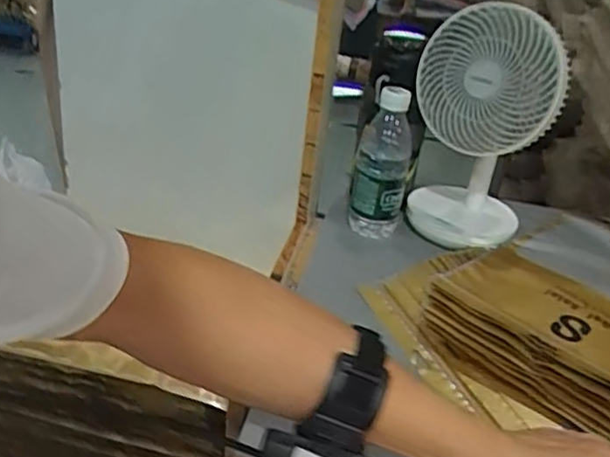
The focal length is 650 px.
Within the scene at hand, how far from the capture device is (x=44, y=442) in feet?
2.541

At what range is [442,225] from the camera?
779mm

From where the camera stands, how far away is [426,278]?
65.1 centimetres

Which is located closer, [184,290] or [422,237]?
[184,290]

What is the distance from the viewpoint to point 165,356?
39.0 cm

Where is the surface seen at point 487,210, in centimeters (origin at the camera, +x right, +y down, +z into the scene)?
(22.5, -2.3, 80.4)

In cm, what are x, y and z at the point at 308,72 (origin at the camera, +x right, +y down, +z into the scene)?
(0.3, -17.1, 71.4)

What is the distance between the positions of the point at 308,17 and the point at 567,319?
40.2 centimetres

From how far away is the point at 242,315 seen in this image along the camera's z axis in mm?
387

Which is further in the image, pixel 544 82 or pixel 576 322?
pixel 544 82

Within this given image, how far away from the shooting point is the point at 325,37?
0.697m

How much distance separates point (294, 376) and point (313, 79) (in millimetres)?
410

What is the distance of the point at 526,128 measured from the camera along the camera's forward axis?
2.198 ft

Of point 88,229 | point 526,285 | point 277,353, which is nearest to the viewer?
point 88,229

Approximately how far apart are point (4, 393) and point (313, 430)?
0.515m

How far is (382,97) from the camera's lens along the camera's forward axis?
73.4cm

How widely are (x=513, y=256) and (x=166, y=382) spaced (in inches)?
16.04

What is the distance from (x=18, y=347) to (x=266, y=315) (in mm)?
457

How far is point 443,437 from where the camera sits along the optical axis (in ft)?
1.274

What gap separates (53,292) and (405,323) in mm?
389

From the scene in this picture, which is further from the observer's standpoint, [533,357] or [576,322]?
[576,322]

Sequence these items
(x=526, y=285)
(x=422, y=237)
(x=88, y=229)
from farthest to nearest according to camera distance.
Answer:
(x=422, y=237) > (x=526, y=285) > (x=88, y=229)

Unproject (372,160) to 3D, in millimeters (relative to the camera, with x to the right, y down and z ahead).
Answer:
(79, -79, 755)
